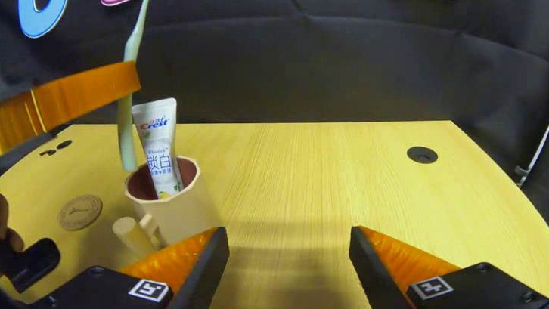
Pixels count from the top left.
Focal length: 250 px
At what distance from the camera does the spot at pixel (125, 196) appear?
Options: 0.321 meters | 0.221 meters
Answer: 0.321 meters
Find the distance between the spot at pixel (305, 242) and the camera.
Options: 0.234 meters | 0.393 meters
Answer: 0.234 meters
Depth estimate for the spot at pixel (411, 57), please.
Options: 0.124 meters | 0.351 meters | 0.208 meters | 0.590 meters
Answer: 0.351 meters
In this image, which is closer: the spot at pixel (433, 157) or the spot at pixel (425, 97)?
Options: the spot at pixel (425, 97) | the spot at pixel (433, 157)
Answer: the spot at pixel (433, 157)
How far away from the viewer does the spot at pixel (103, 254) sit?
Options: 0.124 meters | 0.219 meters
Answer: 0.219 meters
